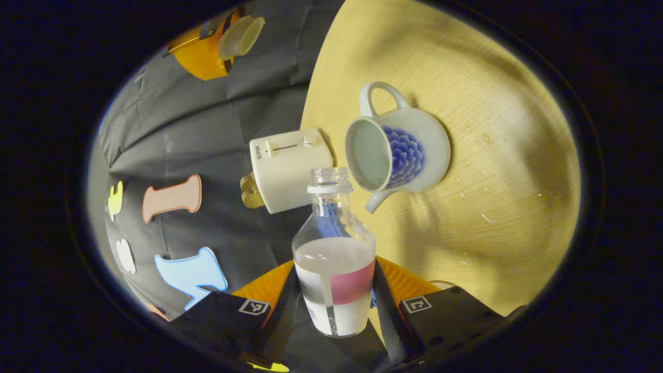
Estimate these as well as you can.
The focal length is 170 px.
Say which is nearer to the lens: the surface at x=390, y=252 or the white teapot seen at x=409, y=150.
The white teapot seen at x=409, y=150
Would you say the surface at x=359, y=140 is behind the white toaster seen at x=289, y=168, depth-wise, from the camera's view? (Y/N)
N
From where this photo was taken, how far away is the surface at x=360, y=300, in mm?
96 mm
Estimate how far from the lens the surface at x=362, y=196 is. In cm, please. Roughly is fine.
27 cm
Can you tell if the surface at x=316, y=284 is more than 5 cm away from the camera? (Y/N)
Y
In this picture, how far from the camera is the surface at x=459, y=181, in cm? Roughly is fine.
11 cm
